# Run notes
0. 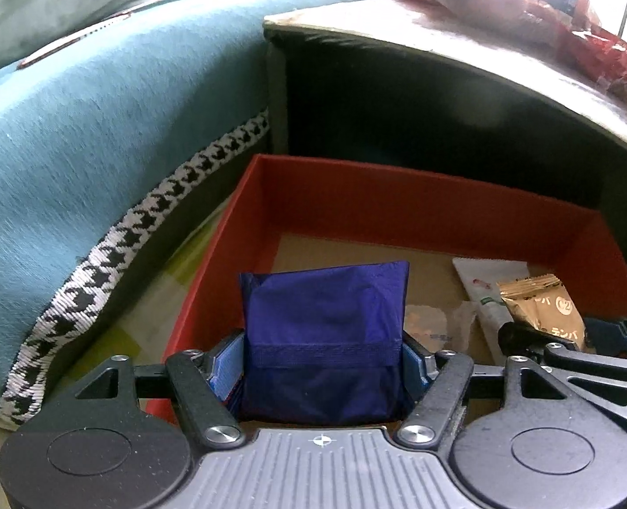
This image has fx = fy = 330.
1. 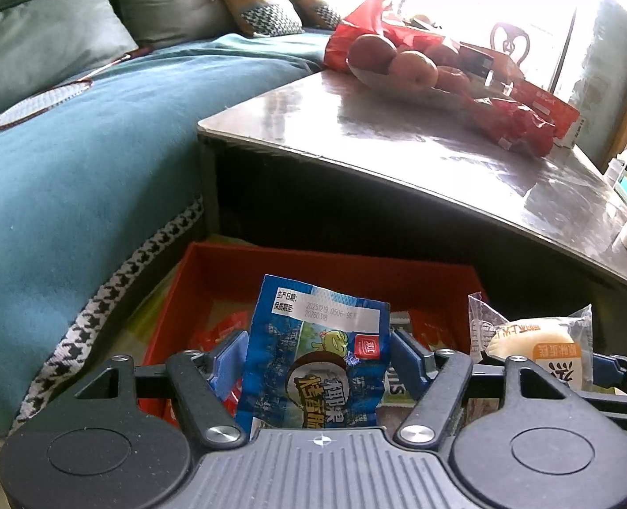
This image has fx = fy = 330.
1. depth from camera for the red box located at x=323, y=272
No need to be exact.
308 millimetres.
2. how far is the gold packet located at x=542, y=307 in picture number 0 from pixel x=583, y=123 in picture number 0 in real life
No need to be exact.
131 millimetres.
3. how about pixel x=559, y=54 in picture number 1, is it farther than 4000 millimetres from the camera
No.
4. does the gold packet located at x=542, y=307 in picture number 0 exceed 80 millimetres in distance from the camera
Yes.
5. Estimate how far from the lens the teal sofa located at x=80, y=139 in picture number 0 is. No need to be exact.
139 millimetres.
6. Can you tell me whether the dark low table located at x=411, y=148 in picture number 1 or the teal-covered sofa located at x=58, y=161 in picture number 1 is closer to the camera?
The teal-covered sofa.
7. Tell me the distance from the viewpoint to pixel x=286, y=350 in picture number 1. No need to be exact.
130 millimetres.
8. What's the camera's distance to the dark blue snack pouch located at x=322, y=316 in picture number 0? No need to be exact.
135 millimetres.
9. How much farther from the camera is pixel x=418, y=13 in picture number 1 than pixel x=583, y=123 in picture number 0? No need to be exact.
1138 millimetres.
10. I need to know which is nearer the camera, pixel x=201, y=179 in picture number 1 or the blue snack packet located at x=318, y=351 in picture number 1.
The blue snack packet located at x=318, y=351 in picture number 1.
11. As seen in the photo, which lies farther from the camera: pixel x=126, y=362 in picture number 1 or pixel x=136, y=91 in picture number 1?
Pixel x=136, y=91 in picture number 1.
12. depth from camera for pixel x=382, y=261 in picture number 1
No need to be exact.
299 millimetres.
